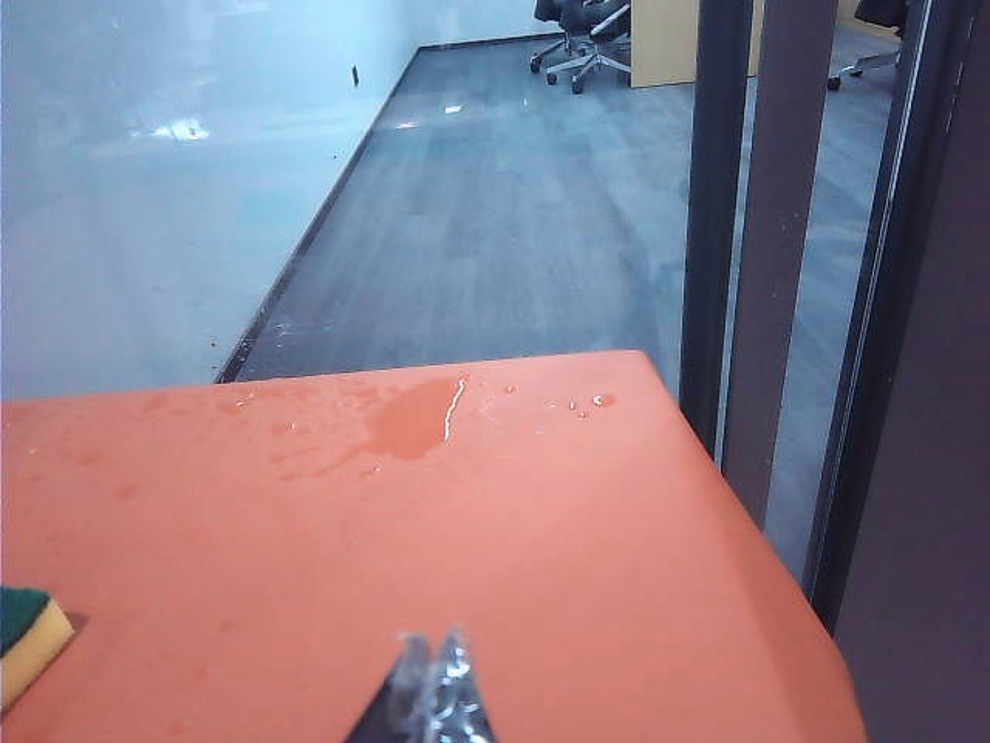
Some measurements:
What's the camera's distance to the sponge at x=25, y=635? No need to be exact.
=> Approximately 30 cm
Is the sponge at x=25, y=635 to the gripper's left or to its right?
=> Left
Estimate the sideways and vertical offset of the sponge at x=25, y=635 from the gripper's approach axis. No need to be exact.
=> 20 cm to the left, then 17 cm down
